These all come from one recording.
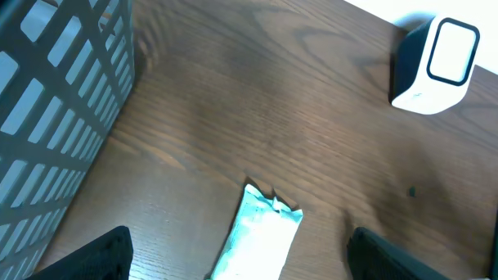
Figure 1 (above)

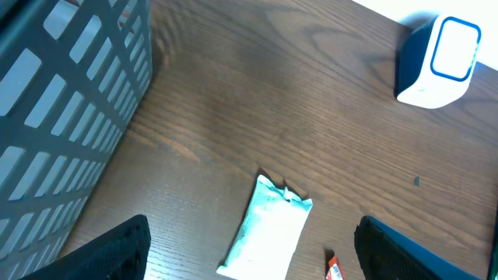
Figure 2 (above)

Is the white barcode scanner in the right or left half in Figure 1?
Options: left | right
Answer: right
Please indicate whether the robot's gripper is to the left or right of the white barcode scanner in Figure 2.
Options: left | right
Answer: left
